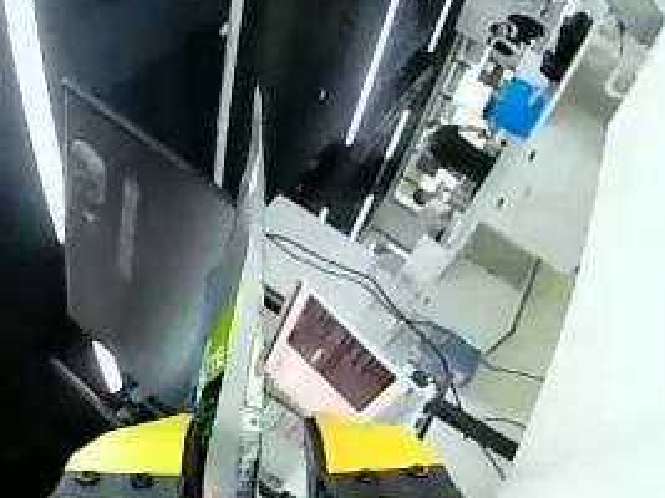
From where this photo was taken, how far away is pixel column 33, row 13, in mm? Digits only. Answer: 1539
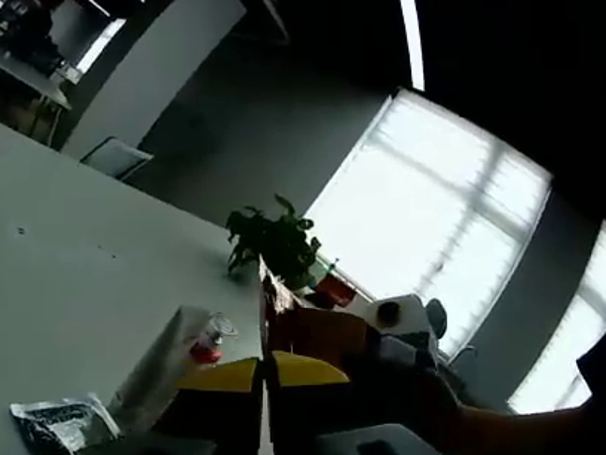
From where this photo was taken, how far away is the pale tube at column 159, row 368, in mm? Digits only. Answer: 266
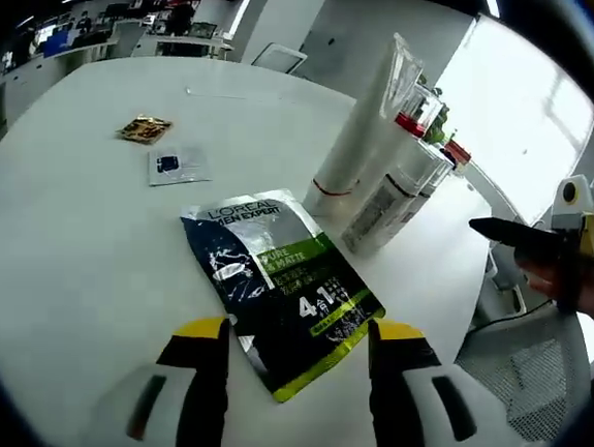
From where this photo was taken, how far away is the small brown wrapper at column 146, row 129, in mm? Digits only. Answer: 217
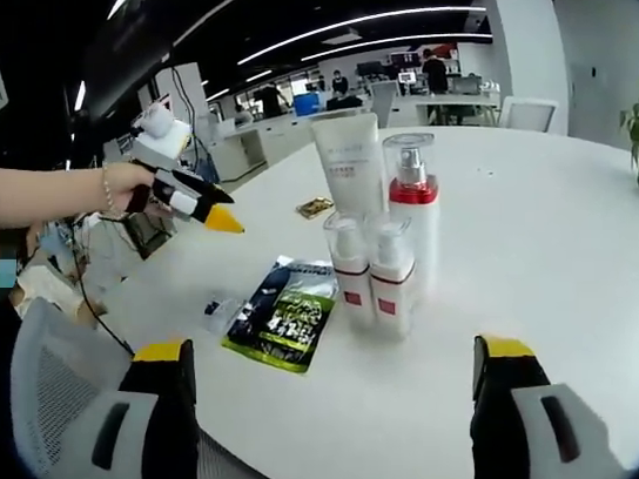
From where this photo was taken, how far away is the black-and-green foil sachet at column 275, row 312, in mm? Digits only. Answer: 280
